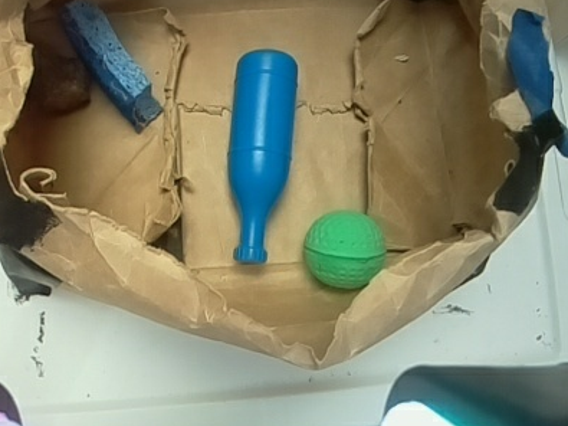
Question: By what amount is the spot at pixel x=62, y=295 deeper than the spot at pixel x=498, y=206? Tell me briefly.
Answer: Around 82 millimeters deeper.

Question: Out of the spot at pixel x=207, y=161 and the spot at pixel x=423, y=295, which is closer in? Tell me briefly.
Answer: That's the spot at pixel x=423, y=295.

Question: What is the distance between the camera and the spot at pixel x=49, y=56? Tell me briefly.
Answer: Close to 241 millimeters.

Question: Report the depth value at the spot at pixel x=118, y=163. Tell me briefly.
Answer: 259 millimeters or so.

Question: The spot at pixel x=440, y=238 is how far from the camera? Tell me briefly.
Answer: Depth: 286 millimeters.

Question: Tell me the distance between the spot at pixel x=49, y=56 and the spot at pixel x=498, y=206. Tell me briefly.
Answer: Around 224 millimeters.

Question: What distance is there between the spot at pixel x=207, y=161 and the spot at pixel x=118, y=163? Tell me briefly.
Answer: Roughly 51 millimeters.

